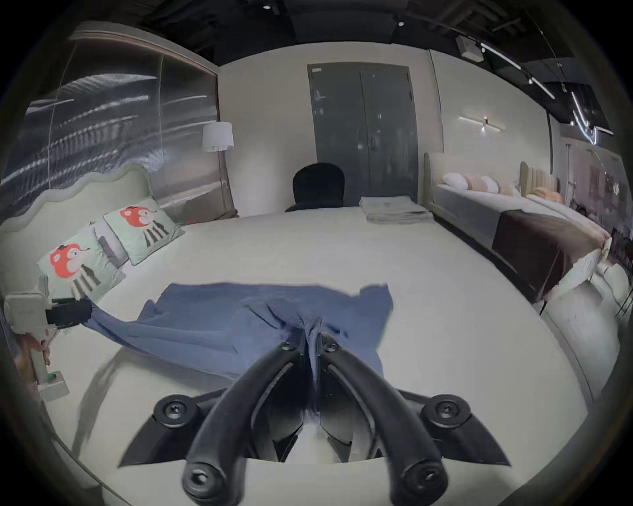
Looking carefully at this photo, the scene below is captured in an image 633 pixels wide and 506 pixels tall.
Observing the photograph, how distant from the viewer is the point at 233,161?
7.584ft

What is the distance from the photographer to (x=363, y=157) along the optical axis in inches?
89.64

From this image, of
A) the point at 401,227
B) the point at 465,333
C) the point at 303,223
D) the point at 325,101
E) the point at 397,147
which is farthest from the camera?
the point at 397,147

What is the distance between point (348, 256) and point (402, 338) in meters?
0.30

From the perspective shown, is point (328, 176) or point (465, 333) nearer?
point (465, 333)

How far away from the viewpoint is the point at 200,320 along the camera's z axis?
302mm

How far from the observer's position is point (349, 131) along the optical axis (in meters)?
2.12

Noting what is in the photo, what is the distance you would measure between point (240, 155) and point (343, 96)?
5.383ft

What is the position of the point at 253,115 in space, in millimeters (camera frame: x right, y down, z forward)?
(-877, -1923, 2041)

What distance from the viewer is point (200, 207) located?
1.91m

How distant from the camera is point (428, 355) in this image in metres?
0.23

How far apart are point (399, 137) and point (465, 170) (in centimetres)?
105.0

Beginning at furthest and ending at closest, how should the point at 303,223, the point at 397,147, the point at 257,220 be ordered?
the point at 397,147
the point at 257,220
the point at 303,223

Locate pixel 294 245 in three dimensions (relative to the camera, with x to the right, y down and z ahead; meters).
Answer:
(-0.076, -0.029, 0.639)

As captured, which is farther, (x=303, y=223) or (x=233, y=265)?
(x=303, y=223)

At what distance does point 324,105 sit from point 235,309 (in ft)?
8.73

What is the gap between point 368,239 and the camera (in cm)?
62.5

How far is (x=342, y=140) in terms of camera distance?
2.19m

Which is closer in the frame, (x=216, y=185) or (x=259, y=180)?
(x=216, y=185)

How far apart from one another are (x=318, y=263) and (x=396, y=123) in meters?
2.58

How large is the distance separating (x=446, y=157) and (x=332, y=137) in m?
1.62

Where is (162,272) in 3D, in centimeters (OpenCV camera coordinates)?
(-58.8, 7.1, 55.4)

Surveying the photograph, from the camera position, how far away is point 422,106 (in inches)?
71.30
